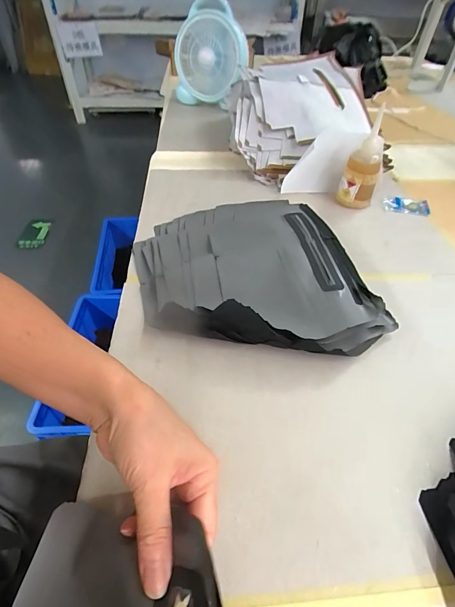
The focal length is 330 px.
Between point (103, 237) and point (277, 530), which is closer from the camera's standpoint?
point (277, 530)

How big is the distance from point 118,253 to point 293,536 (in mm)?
1500

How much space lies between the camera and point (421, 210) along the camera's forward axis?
24.73 inches

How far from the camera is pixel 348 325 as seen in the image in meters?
0.377

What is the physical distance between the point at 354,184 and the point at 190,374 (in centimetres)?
46.7

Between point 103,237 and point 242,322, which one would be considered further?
point 103,237

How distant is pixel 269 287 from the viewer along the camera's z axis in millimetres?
430

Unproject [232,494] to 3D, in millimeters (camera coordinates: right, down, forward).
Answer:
(4, 166, 290)

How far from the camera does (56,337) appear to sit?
0.860 ft

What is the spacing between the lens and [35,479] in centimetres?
38.8

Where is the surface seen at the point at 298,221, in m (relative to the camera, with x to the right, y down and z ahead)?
(0.106, -0.124, 0.500)

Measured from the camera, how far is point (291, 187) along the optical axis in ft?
2.213

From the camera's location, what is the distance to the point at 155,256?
0.500 meters

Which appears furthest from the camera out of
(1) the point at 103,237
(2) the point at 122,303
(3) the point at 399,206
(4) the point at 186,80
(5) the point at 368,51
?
(1) the point at 103,237

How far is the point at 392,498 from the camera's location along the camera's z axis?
0.951 feet

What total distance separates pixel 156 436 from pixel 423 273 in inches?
18.68

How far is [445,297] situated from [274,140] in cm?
45.0

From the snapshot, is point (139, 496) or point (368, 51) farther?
point (368, 51)

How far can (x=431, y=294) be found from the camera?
1.603ft

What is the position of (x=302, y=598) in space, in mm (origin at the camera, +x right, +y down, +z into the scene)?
(54, 212, 240)

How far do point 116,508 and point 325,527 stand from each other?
17.2 centimetres

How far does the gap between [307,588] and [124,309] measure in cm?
33.5

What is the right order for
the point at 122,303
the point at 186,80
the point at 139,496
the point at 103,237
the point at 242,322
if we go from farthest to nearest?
1. the point at 103,237
2. the point at 186,80
3. the point at 122,303
4. the point at 242,322
5. the point at 139,496
